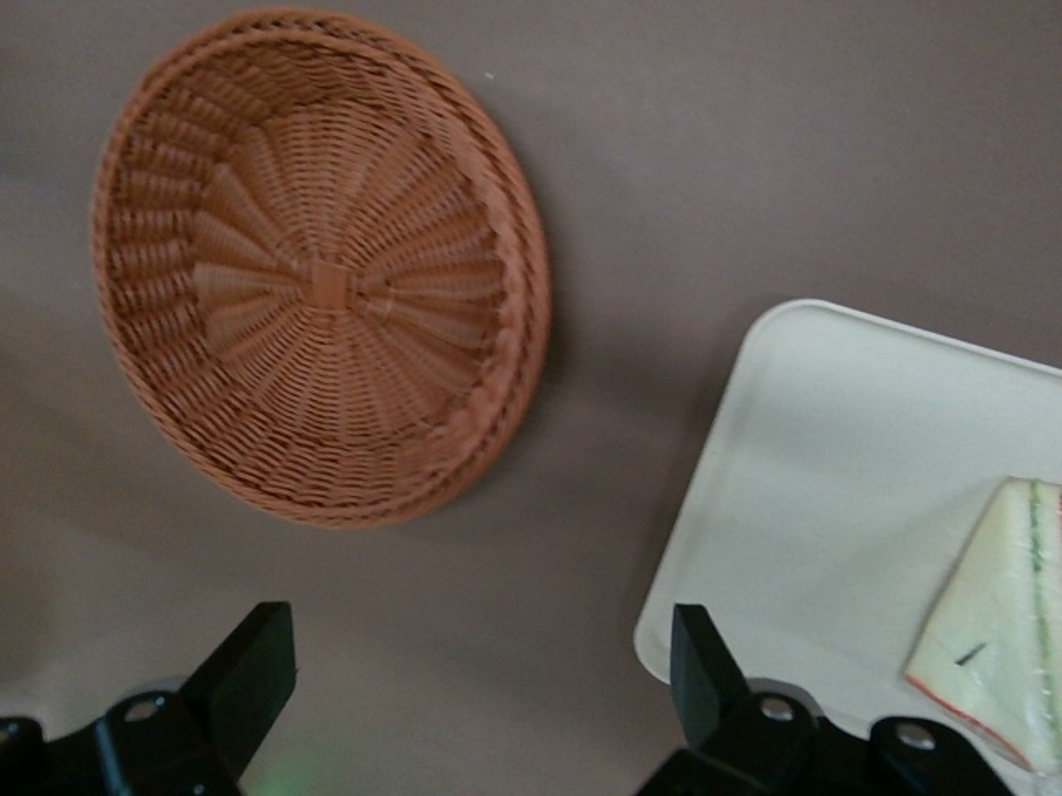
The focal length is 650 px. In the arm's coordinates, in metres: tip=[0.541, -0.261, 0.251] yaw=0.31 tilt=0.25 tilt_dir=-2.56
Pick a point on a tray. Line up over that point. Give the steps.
Tray: pixel (865, 438)
Spot straight below the gripper: (608, 399)
Offset right in the image ~ 0.148 m
Offset up in the image ~ -0.016 m
Image right, in the arm's axes = (cos(yaw), sin(yaw)) = (cos(0.31), sin(0.31)) = (0.952, 0.305)
Image up, in the arm's axes = (-sin(yaw), cos(yaw)) = (-0.305, 0.952)
Move = offset right * image right + offset up * image up = 0.148 * (0.952, 0.305) + (-0.016) * (-0.305, 0.952) = (0.146, 0.030) m
New position = tip + move = (0.541, -0.261) + (0.146, 0.030) = (0.687, -0.231) m
Length of the move = sqrt(0.146**2 + 0.030**2) = 0.149 m
Lined up already (within 0.02 m)? 0.149 >= 0.02, so no
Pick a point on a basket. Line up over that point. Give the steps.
Basket: pixel (319, 247)
Spot straight below the gripper: (608, 399)
Offset right in the image ~ -0.181 m
Offset up in the image ~ 0.094 m
Image right, in the arm's axes = (cos(yaw), sin(yaw)) = (cos(0.31), sin(0.31)) = (0.952, 0.305)
Image up, in the arm's axes = (-sin(yaw), cos(yaw)) = (-0.305, 0.952)
Move = offset right * image right + offset up * image up = -0.181 * (0.952, 0.305) + 0.094 * (-0.305, 0.952) = (-0.201, 0.034) m
New position = tip + move = (0.541, -0.261) + (-0.201, 0.034) = (0.340, -0.227) m
Length of the move = sqrt((-0.201)**2 + 0.034**2) = 0.204 m
Lined up already (within 0.02 m)? 0.204 >= 0.02, so no
